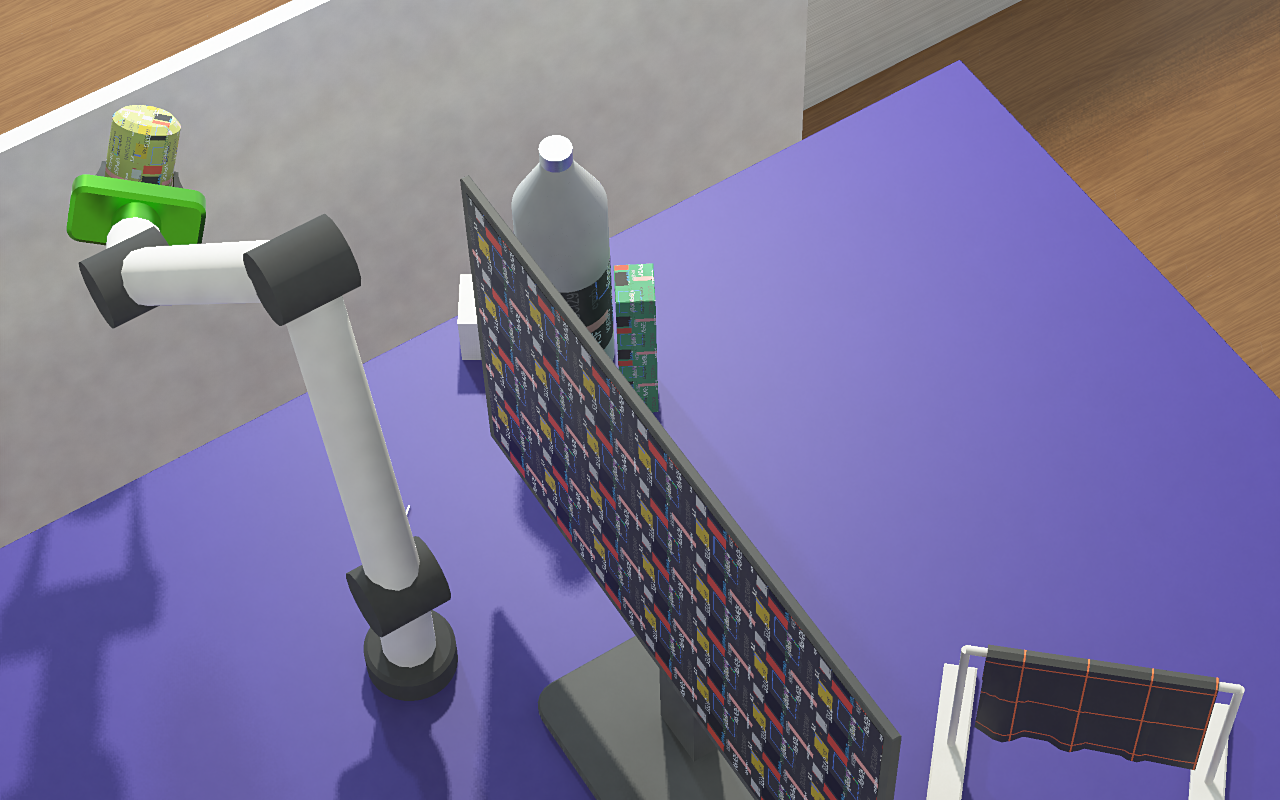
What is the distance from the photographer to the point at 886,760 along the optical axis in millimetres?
1875

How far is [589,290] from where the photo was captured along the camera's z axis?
8.224ft

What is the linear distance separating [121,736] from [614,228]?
3.550 ft

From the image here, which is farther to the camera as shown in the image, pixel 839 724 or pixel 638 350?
pixel 638 350

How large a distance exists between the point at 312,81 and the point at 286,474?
0.442 meters

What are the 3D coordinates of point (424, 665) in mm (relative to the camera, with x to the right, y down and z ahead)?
(-194, 239, 2413)

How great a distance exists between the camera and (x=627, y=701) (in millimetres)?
2416

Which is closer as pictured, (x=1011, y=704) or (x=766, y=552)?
(x=1011, y=704)

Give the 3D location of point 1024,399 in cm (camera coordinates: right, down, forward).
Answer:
(37.3, 0.0, 260.6)

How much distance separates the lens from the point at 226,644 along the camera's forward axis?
2.470m

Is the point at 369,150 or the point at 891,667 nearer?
the point at 891,667

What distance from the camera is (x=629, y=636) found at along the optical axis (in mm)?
2466

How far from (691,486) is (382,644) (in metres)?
0.530

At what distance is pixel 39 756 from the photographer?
2.408 m

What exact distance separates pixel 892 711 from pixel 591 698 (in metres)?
0.271

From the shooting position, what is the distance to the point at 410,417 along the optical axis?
260.9cm

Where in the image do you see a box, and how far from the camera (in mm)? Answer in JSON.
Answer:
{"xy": [637, 329], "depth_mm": 2492}

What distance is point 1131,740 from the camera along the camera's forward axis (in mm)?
2294
